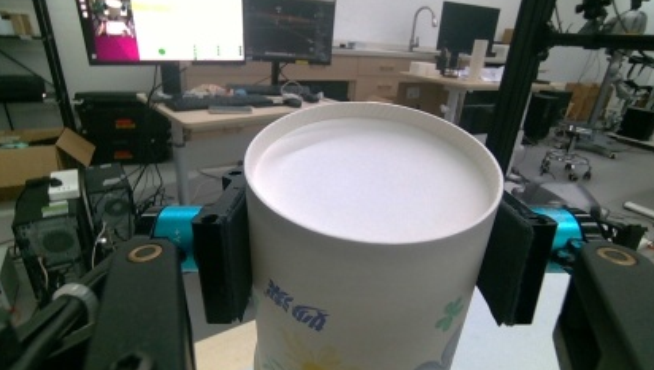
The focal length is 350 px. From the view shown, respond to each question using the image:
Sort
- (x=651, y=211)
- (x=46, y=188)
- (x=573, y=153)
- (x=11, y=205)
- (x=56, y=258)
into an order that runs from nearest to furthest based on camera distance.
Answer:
(x=56, y=258), (x=46, y=188), (x=11, y=205), (x=651, y=211), (x=573, y=153)

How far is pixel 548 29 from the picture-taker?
1.128m

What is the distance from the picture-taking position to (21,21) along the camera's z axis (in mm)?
2020

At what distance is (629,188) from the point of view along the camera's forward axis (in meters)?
2.668

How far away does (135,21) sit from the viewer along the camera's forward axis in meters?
1.300

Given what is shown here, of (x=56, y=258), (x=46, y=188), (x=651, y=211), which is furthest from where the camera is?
(x=651, y=211)

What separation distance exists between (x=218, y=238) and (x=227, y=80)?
2.393 meters

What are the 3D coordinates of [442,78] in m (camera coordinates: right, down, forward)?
(0.728, -0.673, 2.175)

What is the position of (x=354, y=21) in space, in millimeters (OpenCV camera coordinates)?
(248, -1458, 3066)

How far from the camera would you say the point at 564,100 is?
157.80 inches

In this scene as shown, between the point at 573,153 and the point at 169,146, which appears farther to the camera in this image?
the point at 573,153

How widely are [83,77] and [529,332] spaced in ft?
9.408

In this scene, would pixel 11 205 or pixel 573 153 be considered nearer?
pixel 11 205

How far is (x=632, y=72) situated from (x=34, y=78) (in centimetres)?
671.8

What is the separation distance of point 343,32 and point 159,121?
5.667 feet

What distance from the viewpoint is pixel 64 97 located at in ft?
7.364

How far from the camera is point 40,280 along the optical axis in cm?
113.9

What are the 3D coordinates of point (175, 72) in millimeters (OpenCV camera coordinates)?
(-654, -486, 1481)

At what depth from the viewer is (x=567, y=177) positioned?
281.9 cm

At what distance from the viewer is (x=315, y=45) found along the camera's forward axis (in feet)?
5.781

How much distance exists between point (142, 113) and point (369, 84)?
1.746 meters

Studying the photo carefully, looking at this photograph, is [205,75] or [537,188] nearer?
[537,188]

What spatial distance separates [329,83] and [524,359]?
2543mm
